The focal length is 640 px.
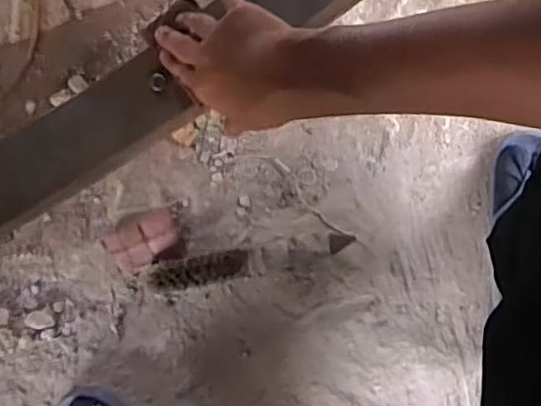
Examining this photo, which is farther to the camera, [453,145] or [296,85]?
[453,145]

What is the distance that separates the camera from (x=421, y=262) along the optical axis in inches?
29.16

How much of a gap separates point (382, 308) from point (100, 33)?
1.564 ft

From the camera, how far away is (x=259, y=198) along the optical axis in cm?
75.3

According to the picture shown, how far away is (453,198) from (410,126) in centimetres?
9.9

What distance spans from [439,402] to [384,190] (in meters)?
0.245

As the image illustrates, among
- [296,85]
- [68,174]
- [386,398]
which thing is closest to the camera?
[296,85]

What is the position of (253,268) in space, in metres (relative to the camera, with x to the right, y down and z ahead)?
(-0.017, 0.071, 0.727)

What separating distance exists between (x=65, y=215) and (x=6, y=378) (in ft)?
0.605

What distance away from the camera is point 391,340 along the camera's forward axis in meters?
0.734

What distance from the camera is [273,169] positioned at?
753mm

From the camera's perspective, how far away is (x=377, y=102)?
0.340 metres

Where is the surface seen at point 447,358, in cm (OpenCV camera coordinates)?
(20.6, 17.7, 74.6)

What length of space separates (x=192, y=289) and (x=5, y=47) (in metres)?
0.371

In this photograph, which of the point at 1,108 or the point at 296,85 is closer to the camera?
the point at 296,85

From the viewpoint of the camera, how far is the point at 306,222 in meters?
0.740

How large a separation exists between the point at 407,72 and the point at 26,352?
0.580 m

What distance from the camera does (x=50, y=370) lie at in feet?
2.424

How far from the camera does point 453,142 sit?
74.6cm

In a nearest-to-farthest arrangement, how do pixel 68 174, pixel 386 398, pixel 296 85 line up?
1. pixel 296 85
2. pixel 68 174
3. pixel 386 398

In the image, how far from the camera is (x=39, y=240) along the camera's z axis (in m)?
0.750

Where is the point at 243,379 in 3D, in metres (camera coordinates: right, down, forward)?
(-0.027, 0.194, 0.736)
